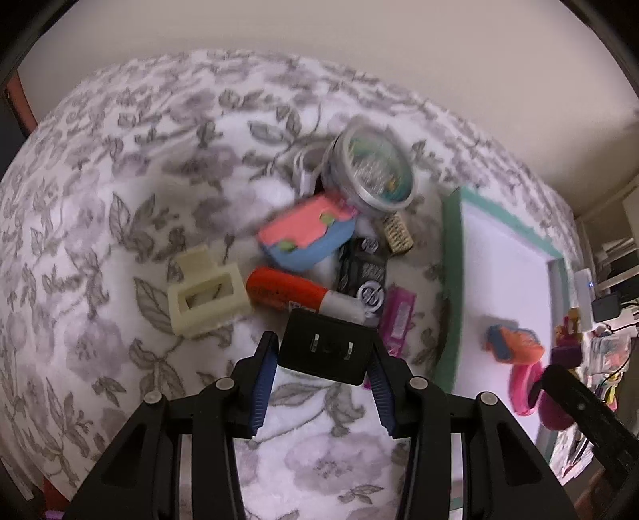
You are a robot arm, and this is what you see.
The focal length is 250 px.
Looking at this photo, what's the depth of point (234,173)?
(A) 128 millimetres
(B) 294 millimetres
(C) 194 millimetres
C
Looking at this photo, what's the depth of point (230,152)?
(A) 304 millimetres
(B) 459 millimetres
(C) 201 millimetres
C
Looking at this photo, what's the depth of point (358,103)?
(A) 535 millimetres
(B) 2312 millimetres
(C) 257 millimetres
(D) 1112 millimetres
C
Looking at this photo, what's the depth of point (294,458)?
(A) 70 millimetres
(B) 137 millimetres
B
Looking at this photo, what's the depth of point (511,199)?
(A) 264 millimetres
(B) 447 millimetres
A
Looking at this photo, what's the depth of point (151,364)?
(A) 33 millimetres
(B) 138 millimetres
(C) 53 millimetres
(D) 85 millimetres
B
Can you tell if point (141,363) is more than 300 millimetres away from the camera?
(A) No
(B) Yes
A
